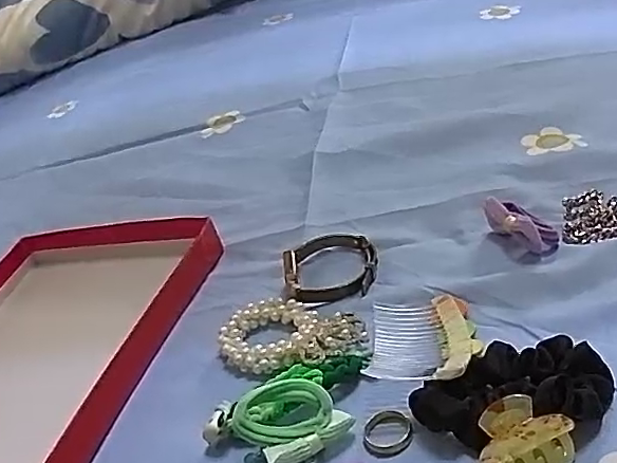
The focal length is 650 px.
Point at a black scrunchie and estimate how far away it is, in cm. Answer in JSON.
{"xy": [568, 380], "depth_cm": 27.6}
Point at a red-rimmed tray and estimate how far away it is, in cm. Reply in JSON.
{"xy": [11, 399], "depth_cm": 37.6}
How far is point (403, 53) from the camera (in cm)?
64.4
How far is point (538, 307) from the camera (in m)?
0.344
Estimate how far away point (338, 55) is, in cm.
67.6
